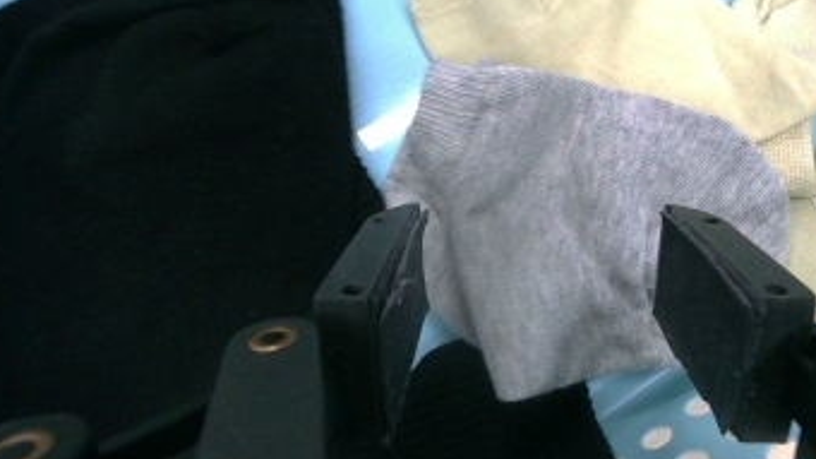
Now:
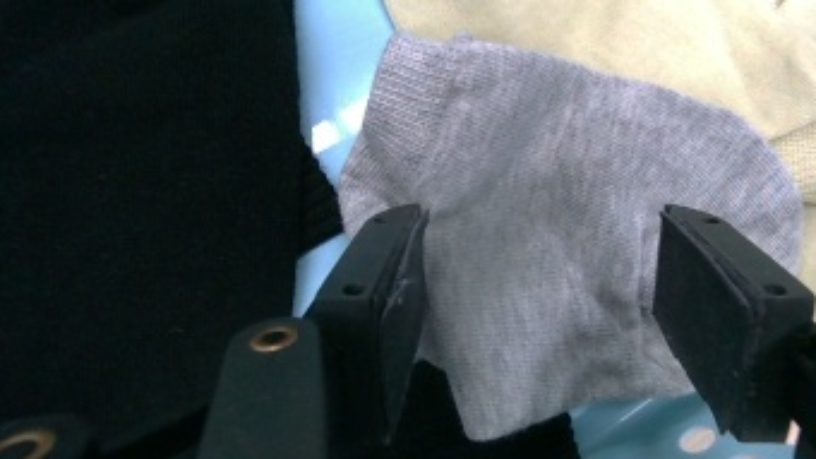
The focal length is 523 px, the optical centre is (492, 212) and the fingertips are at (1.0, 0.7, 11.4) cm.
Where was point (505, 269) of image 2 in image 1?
[528, 255]
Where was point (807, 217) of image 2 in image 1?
[794, 208]
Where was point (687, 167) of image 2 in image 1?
[683, 166]
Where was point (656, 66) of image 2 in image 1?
[654, 80]
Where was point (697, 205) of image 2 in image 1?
[694, 200]
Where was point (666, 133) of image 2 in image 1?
[663, 137]
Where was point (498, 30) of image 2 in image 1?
[516, 53]
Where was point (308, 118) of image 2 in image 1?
[357, 128]
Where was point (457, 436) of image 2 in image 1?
[490, 403]
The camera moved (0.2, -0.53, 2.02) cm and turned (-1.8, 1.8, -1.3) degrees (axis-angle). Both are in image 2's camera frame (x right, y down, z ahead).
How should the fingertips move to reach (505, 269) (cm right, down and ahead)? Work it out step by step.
In image 1: (528, 255)
Lens distortion: small
With the camera's turn undone = (528, 255) rotated by (1.8, -1.8, 1.3) degrees = (511, 239)
Shift in y = 239 - 269 = -30 px
Pixels from centre = 239 - 212 = 27 px
Depth = (focal length * move down - pixels from centre * move ahead) / shift = (523 * (-0.53) - 27 * 2.02) / (-30) = (-277.19 - 54.54) / (-30) = -331.73 / (-30) = 11.1 cm
Right of the camera = (x - centre x) * depth / focal length = (505 - 492) * 11.1 / 523 = 0.3 cm
Down from the camera = (y - centre y) * depth / focal length = (269 - 212) * 11.1 / 523 = 1.2 cm
Offset = (right, down, depth) - fingertips = (0.3, 1.2, 11.1) - (1.0, 0.7, 11.4) = (-0.7, 0.5, -0.3) cm
Between the fingers? yes
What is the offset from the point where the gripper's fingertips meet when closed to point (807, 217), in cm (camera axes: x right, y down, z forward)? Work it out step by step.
In image 1: (794, 208)
Lens distortion: small
With the camera's turn undone = (794, 208) rotated by (1.8, -1.8, 1.3) degrees = (773, 198)
Shift in x = 773 - 807 = -34 px
Pixels from centre = 773 - 492 = 281 px
Depth = (focal length * move right - pixels from centre * move ahead) / shift = (523 * 0.2 - 281 * 2.02) / (-34) = (104.6 - 567.62) / (-34) = -463.02 / (-34) = 13.6 cm
Right of the camera = (x - centre x) * depth / focal length = (807 - 492) * 13.6 / 523 = 8.2 cm
Down from the camera = (y - centre y) * depth / focal length = (217 - 212) * 13.6 / 523 = 0.1 cm
Offset = (right, down, depth) - fingertips = (8.2, 0.1, 13.6) - (1.0, 0.7, 11.4) = (7.2, -0.6, 2.2) cm
Between the fingers? no
